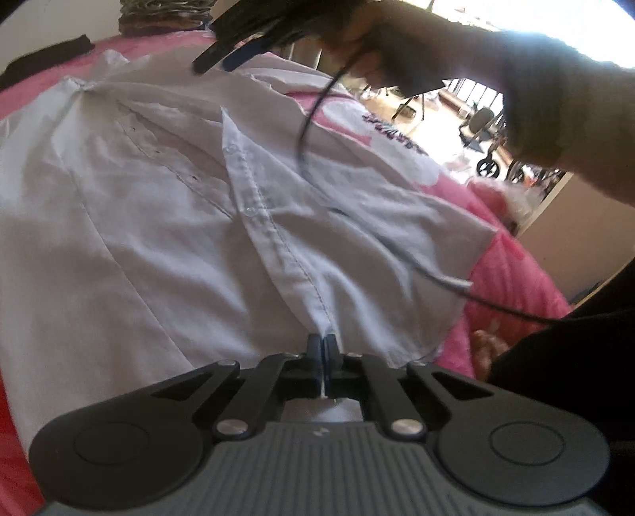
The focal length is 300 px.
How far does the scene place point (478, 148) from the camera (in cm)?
166.8

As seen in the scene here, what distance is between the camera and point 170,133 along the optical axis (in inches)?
10.14

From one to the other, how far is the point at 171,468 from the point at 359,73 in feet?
0.904

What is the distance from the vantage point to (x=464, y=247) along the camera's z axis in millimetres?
260

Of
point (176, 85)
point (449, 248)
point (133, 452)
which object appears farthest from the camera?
point (176, 85)

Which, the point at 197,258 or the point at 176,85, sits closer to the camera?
the point at 197,258

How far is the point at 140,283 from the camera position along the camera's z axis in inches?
6.32

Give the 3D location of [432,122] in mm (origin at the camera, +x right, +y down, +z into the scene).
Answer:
(892, -1178, 2029)

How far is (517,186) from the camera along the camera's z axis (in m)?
1.239

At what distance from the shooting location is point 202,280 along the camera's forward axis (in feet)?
0.578

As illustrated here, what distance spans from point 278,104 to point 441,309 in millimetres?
300

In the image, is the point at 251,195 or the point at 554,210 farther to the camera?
the point at 554,210

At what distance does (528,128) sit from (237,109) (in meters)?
0.319

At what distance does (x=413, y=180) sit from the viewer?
31.8 cm

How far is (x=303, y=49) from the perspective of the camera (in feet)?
4.615

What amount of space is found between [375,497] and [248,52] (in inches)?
12.41

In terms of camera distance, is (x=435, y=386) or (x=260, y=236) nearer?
(x=435, y=386)

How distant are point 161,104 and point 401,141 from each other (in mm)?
322

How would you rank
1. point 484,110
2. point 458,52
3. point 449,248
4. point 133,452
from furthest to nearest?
point 484,110 > point 449,248 > point 458,52 > point 133,452

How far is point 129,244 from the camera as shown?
17.2cm

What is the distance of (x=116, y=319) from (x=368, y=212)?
0.212 m

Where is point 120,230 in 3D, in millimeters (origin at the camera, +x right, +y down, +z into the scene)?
(-144, -28, 176)

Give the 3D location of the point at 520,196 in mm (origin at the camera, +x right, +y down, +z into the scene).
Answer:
(970, -355, 1160)
